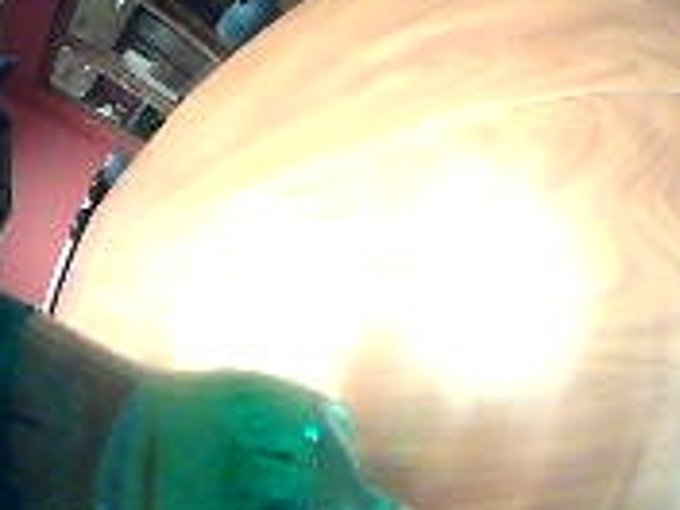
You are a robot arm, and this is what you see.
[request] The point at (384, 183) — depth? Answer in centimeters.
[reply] 16.2
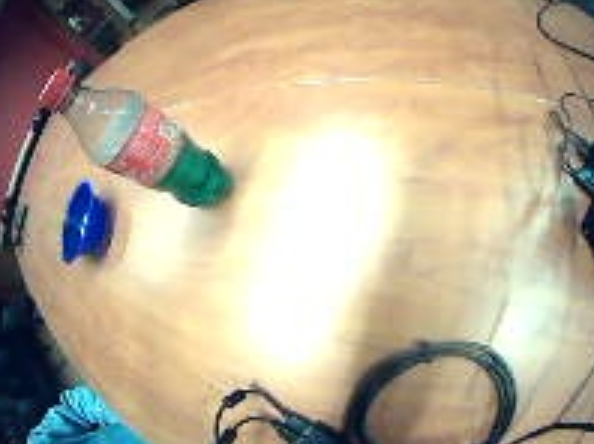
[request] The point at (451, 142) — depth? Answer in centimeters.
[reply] 20.6
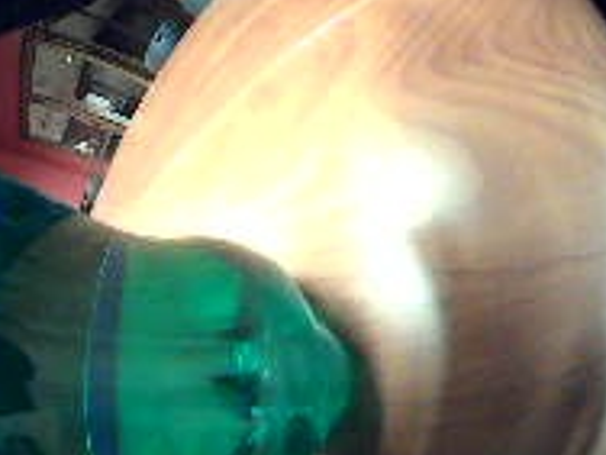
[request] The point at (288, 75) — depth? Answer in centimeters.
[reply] 11.3
